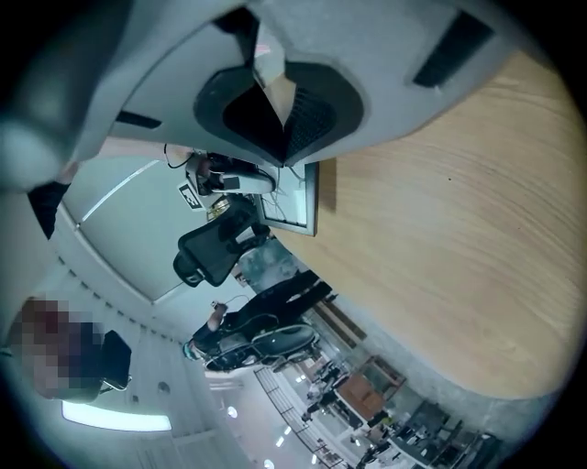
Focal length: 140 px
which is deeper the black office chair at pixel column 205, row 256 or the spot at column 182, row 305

the spot at column 182, row 305

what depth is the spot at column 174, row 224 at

158.2 centimeters

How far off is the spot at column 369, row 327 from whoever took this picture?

122.0 centimeters

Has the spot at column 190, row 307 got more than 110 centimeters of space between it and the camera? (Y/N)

Y

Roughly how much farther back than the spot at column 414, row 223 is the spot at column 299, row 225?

7.5 centimeters

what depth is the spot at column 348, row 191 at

18.1 centimeters

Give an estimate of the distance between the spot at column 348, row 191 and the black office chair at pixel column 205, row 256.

98.7 centimeters

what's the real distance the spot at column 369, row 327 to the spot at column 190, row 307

273.7 centimeters

